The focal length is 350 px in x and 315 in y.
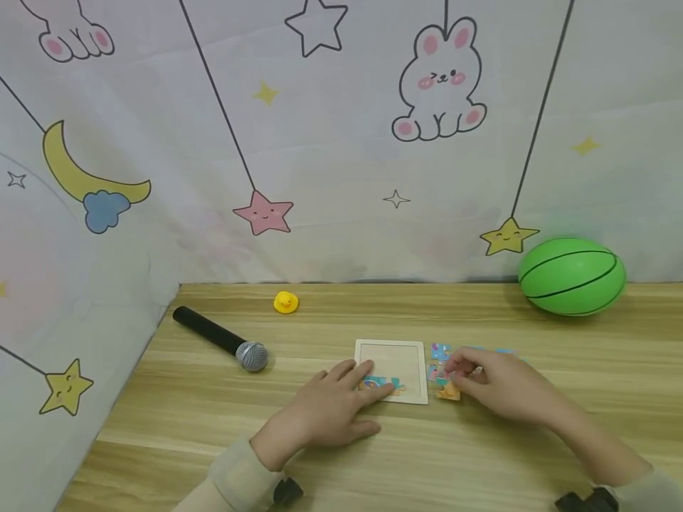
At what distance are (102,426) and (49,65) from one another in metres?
0.595

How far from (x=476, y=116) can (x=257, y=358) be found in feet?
1.634

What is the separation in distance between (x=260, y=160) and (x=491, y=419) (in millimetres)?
513

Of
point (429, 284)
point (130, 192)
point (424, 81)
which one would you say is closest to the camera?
point (424, 81)

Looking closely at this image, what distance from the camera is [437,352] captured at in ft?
1.883

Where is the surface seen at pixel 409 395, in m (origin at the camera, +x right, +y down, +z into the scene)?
(0.097, 0.225, 0.522)

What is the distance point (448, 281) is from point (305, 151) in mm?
385

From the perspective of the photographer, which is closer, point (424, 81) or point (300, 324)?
point (424, 81)

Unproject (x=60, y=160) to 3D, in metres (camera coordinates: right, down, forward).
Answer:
(-0.428, -0.162, 0.488)

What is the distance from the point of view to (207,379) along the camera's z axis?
0.568 m

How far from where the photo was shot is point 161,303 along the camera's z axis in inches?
26.87

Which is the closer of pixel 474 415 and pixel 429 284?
pixel 474 415

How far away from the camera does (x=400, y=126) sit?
45.6 centimetres

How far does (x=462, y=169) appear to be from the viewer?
1.698 feet

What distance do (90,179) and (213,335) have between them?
1.197ft

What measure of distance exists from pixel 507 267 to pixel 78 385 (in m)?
0.735

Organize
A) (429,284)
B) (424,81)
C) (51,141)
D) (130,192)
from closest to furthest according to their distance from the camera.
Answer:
(424,81), (51,141), (130,192), (429,284)

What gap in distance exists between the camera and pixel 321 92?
1.425 feet

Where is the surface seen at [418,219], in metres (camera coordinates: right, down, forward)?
(0.122, -0.065, 0.581)

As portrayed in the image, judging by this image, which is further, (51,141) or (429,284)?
(429,284)

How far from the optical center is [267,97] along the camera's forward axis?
0.443 m

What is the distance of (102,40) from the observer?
390 mm

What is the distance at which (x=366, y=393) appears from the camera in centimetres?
47.9
